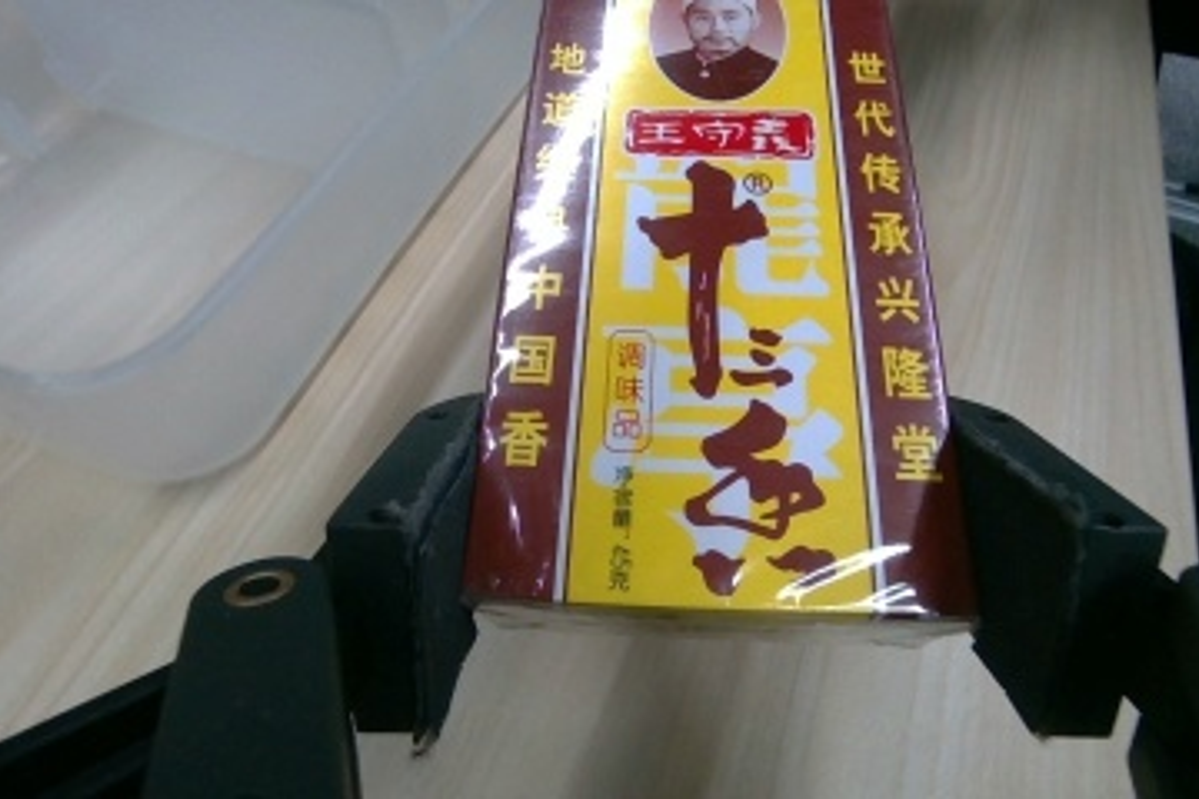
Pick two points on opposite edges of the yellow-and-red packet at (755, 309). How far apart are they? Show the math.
Actual size ≈ 5.6 cm
Endpoints: (501, 309), (930, 309)
Size in pixels = 930 - 501 = 429 px
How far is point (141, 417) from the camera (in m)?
0.135
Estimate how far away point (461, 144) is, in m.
0.214
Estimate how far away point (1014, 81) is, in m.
0.280
